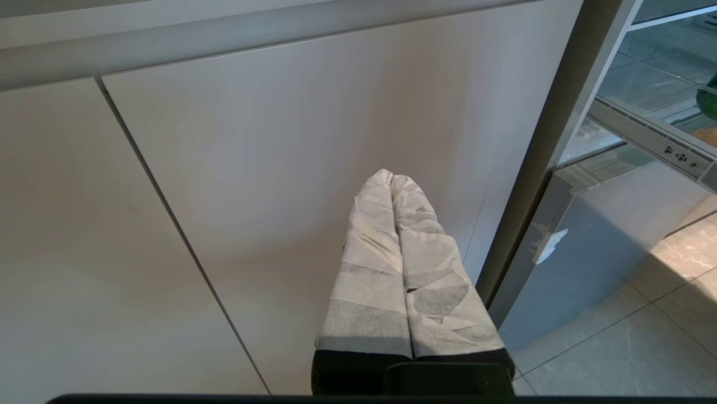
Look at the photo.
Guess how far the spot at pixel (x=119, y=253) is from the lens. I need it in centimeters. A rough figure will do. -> Measured from the camera, the spot at pixel (x=119, y=253) is 40 centimeters away.
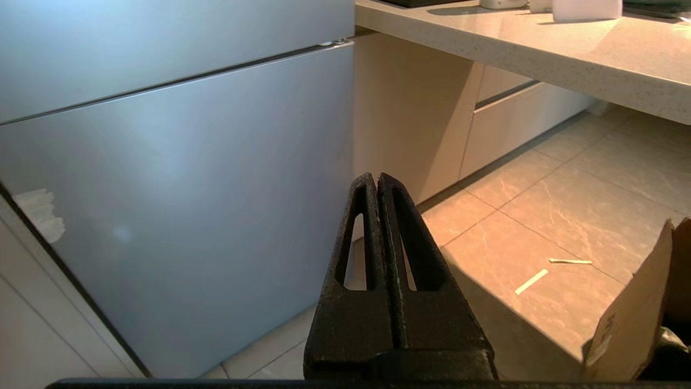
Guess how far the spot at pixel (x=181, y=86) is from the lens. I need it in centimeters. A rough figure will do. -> Measured from the camera, the spot at pixel (x=181, y=86) is 55 centimeters away.
